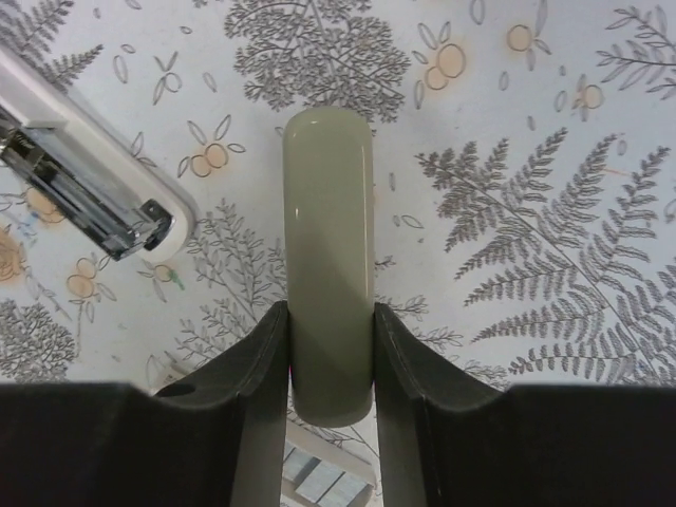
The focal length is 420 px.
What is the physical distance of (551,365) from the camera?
0.592 feet

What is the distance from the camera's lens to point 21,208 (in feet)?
0.59

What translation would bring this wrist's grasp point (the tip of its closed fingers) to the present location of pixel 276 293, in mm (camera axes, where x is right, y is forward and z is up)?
(-26, 32, 4)

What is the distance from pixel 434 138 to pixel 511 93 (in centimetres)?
3.1

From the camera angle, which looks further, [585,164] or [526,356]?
[526,356]

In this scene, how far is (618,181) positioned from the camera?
0.508 ft

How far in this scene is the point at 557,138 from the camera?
15.2 centimetres

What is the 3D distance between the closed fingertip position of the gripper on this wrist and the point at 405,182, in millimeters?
57

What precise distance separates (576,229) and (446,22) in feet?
0.30

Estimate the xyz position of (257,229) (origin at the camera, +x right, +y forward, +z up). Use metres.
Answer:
(-0.034, 0.173, 0.012)

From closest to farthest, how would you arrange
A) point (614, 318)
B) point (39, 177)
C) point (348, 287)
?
point (348, 287) → point (39, 177) → point (614, 318)

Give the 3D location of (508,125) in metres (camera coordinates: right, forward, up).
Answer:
(0.063, 0.152, 0.049)

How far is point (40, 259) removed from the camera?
187 mm

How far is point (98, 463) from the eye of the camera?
1.19 inches

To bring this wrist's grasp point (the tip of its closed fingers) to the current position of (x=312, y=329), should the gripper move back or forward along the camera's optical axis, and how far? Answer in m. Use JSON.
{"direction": "back", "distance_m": 0.021}

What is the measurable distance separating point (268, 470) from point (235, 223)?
11.5 centimetres

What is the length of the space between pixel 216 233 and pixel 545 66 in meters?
0.14

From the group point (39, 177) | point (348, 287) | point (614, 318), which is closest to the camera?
point (348, 287)

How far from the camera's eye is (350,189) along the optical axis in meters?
0.12

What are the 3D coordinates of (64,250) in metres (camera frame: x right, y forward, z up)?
(-0.123, 0.185, 0.003)

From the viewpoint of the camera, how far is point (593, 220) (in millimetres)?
160

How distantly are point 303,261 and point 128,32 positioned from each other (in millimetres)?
114

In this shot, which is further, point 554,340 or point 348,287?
point 554,340

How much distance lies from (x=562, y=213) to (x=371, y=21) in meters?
0.10

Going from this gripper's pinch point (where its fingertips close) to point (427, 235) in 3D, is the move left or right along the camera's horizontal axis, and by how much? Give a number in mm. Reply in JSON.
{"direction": "right", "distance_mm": 37}

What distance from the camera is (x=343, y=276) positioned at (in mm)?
127

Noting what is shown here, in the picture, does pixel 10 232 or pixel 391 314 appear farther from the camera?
pixel 10 232
